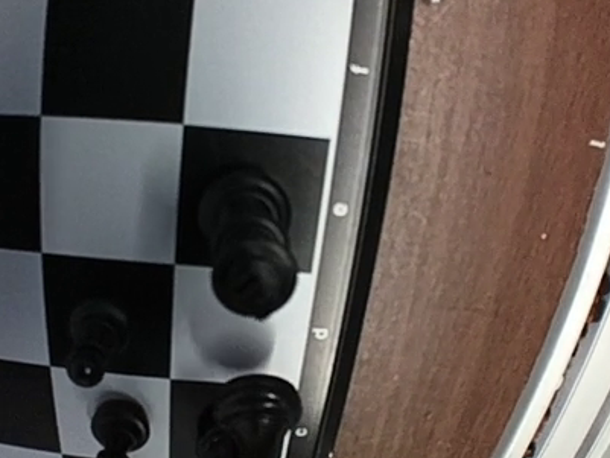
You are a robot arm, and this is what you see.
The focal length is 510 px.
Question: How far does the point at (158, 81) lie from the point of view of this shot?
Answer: Around 10.0 cm.

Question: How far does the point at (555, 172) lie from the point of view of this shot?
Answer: Around 14.0 cm.

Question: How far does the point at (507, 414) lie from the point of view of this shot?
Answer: Around 16.7 cm.

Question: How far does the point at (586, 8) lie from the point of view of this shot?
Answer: Around 12.5 cm.

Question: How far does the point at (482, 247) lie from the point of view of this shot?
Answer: Around 14.3 cm.

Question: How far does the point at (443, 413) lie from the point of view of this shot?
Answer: Around 16.1 cm.

